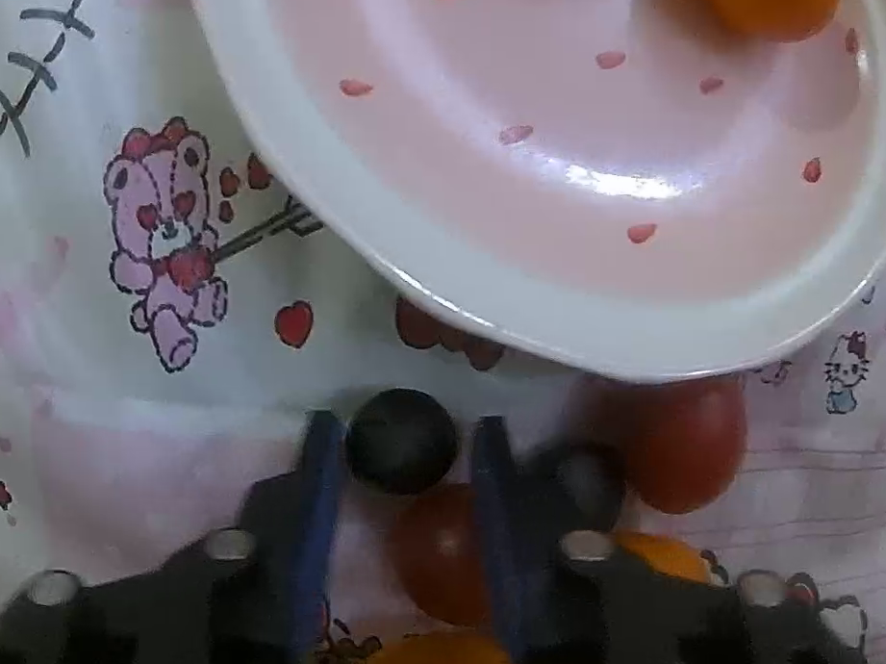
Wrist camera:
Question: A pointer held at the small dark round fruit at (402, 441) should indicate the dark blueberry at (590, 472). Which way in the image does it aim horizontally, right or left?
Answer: right

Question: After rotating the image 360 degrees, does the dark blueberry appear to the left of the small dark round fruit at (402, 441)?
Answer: no

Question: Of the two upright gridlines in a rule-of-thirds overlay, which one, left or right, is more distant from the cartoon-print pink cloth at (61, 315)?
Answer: right

